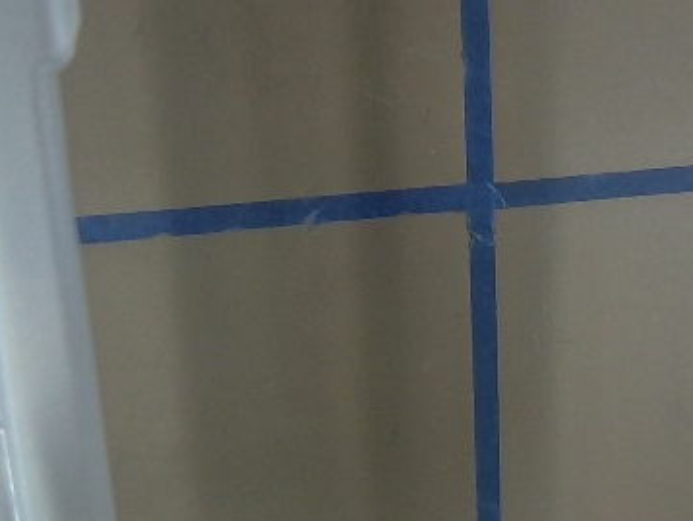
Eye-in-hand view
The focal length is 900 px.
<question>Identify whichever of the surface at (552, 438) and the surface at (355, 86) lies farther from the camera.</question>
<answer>surface at (552, 438)</answer>
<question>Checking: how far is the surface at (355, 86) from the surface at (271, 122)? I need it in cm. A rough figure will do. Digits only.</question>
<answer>3</answer>
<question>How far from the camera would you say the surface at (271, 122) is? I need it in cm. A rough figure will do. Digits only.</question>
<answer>31</answer>
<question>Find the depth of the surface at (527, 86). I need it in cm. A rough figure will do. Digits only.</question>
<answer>32</answer>
